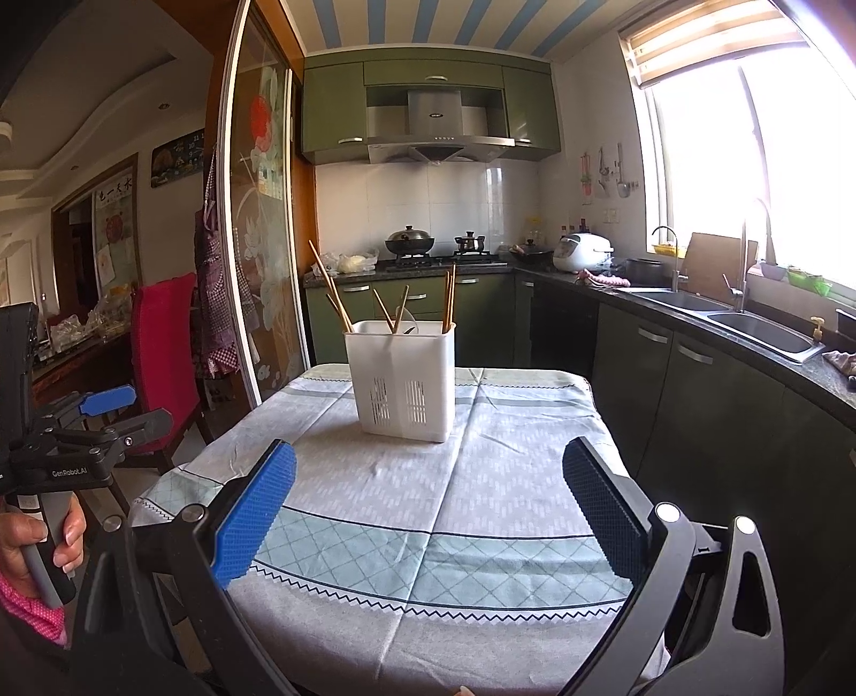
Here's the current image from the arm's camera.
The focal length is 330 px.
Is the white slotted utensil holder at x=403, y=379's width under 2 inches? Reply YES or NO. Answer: NO
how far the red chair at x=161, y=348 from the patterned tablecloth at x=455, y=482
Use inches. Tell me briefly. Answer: Just about 43.5 inches.
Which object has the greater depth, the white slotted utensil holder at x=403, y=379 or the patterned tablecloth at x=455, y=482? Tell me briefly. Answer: The white slotted utensil holder is further.
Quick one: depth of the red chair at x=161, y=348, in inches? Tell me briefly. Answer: It's about 34.8 inches away.
